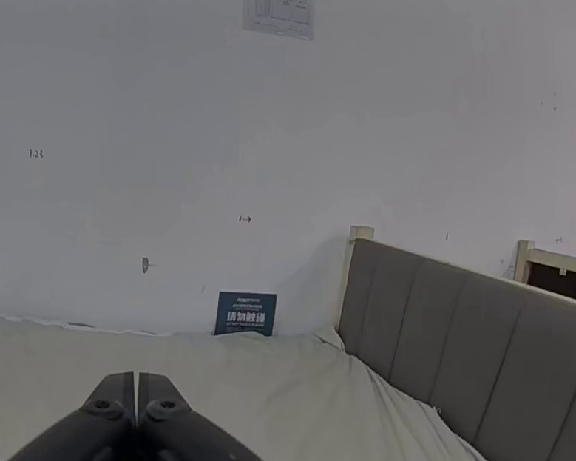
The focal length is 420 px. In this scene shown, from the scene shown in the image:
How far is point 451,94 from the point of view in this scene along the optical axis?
1.427 m

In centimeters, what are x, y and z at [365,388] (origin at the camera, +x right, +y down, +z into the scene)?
(18.4, 33.6, 88.7)

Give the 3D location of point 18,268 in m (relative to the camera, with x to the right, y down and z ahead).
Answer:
(-0.741, 0.123, 0.999)

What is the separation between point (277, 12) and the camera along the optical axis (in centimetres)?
118.0

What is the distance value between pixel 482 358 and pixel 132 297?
897 millimetres

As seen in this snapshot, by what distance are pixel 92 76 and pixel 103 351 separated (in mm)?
740

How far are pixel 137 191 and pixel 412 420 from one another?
87.8cm

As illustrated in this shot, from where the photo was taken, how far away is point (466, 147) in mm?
1469

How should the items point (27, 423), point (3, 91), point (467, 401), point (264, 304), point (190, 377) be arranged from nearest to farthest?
point (27, 423) → point (467, 401) → point (190, 377) → point (3, 91) → point (264, 304)

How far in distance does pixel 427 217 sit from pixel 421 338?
2.157 ft

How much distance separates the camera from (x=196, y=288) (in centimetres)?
118.8

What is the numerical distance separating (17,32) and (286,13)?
81.3 centimetres

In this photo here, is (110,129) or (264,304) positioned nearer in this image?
(110,129)

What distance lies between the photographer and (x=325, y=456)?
631 mm

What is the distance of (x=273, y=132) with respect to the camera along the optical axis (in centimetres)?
121.5

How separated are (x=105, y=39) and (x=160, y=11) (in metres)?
0.184

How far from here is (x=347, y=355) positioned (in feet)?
3.628

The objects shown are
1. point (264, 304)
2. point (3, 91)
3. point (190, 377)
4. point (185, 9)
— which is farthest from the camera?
point (264, 304)

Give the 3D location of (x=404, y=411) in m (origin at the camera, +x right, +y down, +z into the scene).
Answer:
(0.243, 0.340, 0.766)

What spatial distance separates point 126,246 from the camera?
1.103 m

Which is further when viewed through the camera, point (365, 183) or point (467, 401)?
point (365, 183)

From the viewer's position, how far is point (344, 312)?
3.973 ft
